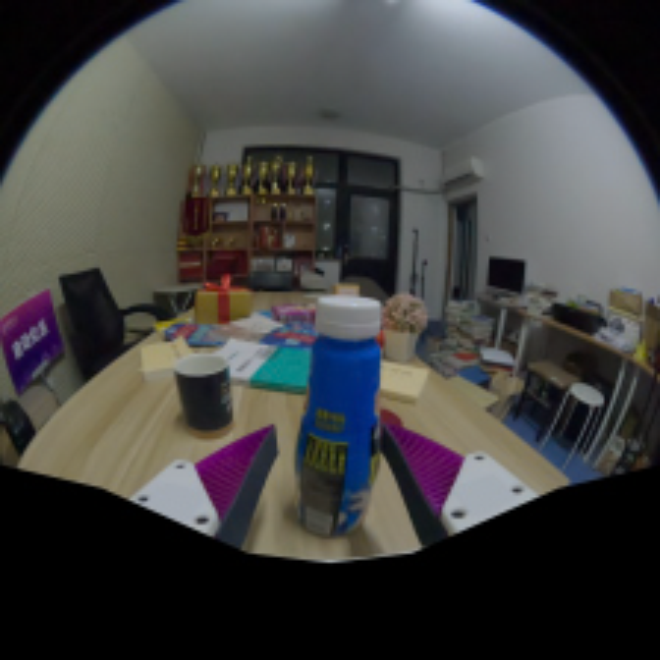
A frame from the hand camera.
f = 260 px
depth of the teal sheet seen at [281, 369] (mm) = 518
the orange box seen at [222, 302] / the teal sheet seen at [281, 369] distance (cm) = 45
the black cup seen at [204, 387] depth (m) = 0.29
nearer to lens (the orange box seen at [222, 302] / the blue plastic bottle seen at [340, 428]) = blue plastic bottle
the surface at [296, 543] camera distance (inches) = 7
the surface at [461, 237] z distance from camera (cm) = 351
